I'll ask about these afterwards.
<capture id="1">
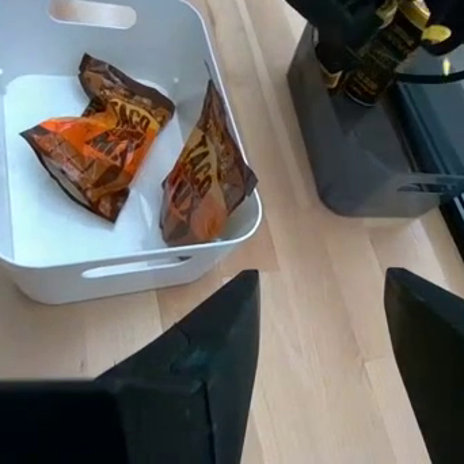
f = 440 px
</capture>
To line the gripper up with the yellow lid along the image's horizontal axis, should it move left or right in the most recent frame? Right
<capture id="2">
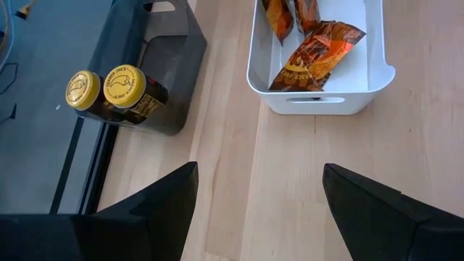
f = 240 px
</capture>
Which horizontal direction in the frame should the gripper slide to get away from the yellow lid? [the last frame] Right
